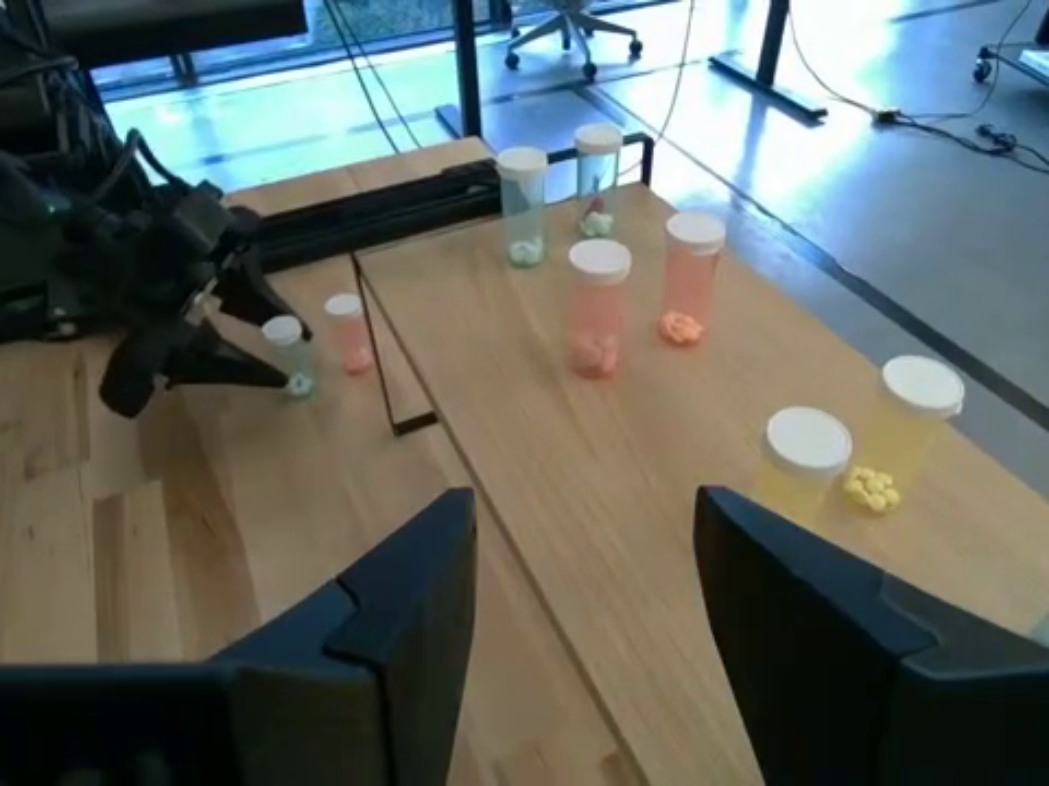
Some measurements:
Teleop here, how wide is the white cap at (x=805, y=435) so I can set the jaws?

2.6 cm

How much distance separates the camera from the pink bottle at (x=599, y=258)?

30.0 cm

